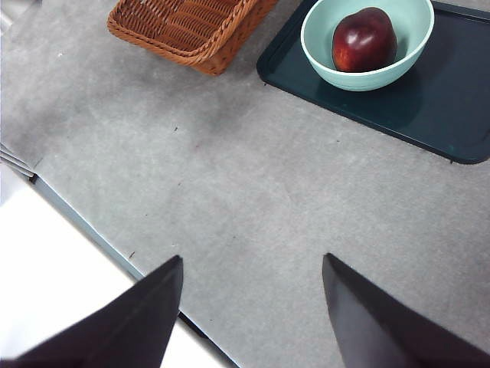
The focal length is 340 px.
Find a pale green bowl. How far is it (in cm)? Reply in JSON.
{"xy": [318, 42], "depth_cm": 36.7}
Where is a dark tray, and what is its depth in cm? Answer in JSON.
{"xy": [452, 100], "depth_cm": 33.0}
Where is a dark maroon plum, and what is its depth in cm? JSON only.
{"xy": [364, 41], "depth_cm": 32.3}
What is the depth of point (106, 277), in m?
0.37
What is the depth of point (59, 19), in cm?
61.7
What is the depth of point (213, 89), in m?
0.43
